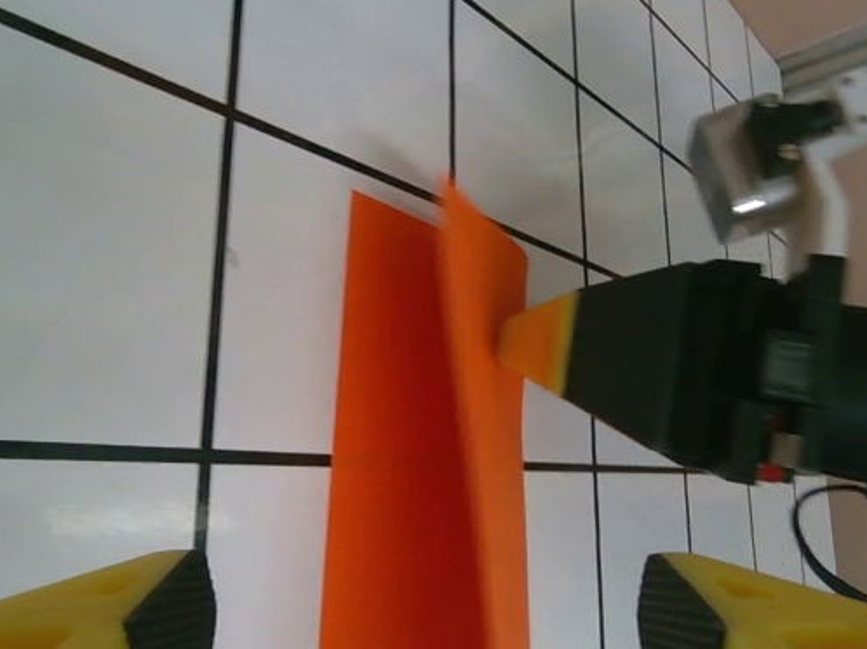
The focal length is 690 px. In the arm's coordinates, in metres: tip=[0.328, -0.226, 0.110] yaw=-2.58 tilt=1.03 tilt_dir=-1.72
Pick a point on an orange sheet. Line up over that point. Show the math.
Orange sheet: pixel (425, 588)
Where the gripper would land: (106, 548)
Error right in the image ≈ 0.110 m
Error up in the image ≈ -0.017 m
Image right, in the arm's axes = (cos(yaw), sin(yaw)) = (cos(-2.58), sin(-2.58)) = (-0.846, -0.533)
Image up, in the arm's axes = (-sin(yaw), cos(yaw)) = (0.533, -0.846)
Move = error right × image right + error up × image up = 0.110 × (-0.846, -0.533) + (-0.017) × (0.533, -0.846) = (-0.102, -0.044) m
New position = tip + move = (0.328, -0.226) + (-0.102, -0.044) = (0.226, -0.270) m
Distance to move = √((-0.102)² + (-0.044)²) = 0.111 m
Already lined up (within 0.02 m)? 0.111 ≥ 0.02, so no
